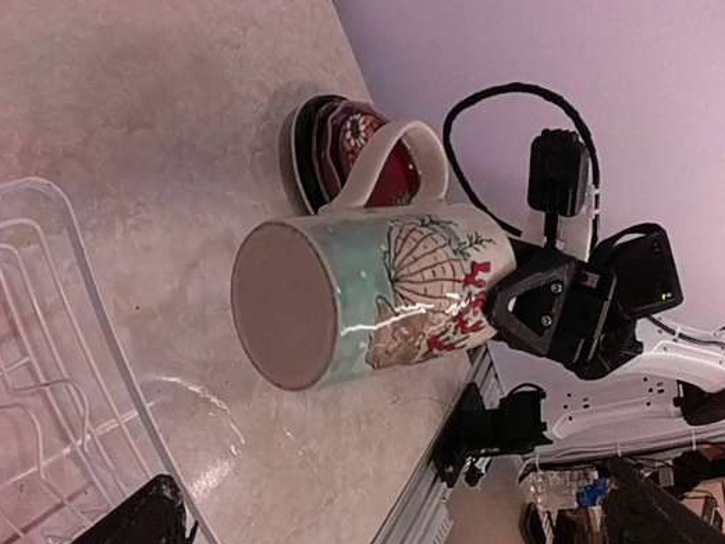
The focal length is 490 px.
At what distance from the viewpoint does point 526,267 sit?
10.54 inches

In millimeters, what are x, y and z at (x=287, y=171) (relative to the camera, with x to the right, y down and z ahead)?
(-84, -111, 537)

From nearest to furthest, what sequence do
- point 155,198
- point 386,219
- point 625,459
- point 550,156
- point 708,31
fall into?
point 386,219 < point 550,156 < point 155,198 < point 708,31 < point 625,459

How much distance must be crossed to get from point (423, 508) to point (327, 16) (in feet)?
2.391

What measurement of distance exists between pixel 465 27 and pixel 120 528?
804 millimetres

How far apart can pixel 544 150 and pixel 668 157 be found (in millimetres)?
511

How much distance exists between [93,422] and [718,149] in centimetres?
83.5

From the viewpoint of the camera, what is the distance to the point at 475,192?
80.1 cm

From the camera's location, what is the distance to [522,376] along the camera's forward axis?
90.7 cm

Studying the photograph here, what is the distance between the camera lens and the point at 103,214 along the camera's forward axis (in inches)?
13.31

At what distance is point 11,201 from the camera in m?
0.275

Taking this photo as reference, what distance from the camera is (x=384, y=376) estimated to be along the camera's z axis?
603mm

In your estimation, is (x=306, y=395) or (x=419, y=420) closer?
(x=306, y=395)

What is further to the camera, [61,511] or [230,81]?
[230,81]

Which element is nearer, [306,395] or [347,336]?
[347,336]

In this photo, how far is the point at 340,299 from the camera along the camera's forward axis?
0.185 metres

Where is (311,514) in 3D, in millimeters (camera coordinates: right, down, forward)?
(-52, 236, 440)

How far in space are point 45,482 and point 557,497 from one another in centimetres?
100.1

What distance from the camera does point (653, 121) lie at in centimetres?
63.0

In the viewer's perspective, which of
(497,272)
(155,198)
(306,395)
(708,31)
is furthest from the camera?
(708,31)

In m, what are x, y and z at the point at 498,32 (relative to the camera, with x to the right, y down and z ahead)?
(0.212, -0.377, 0.692)

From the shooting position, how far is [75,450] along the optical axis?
0.277 metres

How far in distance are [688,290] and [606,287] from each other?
54.9 centimetres
